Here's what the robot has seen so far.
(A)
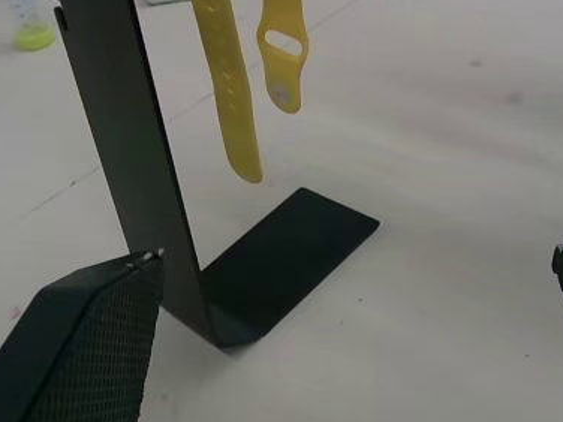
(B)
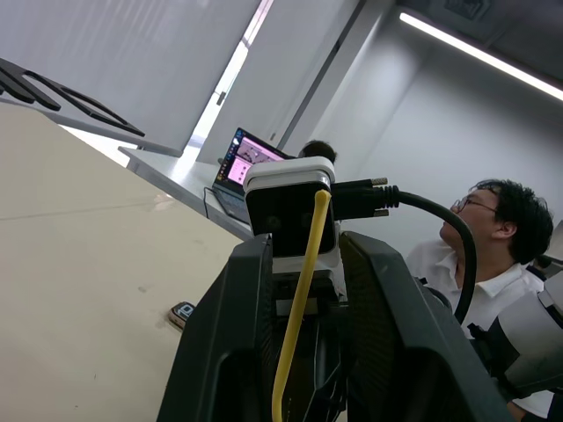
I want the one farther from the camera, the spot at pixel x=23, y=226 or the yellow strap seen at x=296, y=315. The spot at pixel x=23, y=226 is deeper.
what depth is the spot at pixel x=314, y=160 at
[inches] 6.6 inches.
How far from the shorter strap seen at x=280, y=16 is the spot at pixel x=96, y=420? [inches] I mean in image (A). Around 7.6 inches, point to point.
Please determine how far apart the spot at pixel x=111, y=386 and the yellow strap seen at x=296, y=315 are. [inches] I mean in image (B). 7.7 inches or so.
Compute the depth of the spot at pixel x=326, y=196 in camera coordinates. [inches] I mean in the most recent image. I'd say 5.1 inches.
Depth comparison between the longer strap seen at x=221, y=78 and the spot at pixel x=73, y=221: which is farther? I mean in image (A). The spot at pixel x=73, y=221, I'd say.
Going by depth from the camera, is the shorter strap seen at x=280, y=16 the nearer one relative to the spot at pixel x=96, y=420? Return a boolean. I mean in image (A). false
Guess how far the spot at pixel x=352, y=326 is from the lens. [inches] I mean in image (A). 10.3 inches.
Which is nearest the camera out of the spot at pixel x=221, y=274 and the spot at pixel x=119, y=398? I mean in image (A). Looks like the spot at pixel x=119, y=398.
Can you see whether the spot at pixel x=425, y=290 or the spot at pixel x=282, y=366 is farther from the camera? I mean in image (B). The spot at pixel x=282, y=366 lies farther out.
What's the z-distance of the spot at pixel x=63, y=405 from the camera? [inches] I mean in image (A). It's roughly 2.6 inches from the lens.
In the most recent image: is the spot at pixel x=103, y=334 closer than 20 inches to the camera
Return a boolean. true
